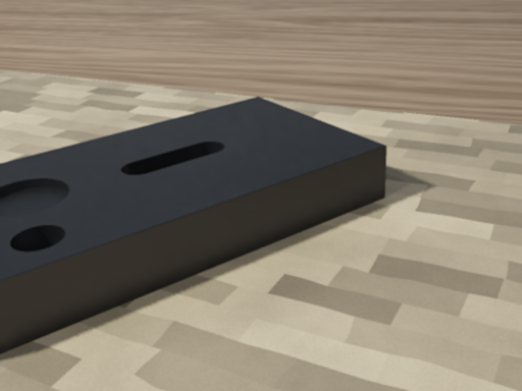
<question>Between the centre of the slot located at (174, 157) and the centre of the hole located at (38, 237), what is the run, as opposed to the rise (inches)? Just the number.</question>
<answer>3.3</answer>
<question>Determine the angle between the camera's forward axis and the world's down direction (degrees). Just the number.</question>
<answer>64</answer>
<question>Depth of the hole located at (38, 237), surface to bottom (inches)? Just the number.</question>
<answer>0.4</answer>
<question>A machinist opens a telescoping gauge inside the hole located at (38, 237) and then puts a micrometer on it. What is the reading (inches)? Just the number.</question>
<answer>0.8</answer>
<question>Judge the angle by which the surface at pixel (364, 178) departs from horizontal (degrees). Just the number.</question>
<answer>90</answer>
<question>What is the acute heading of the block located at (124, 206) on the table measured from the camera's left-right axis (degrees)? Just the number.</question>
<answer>35</answer>
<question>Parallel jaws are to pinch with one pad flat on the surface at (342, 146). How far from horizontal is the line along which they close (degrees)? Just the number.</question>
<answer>90</answer>
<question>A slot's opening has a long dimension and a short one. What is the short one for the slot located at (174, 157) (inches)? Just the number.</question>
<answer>0.7</answer>
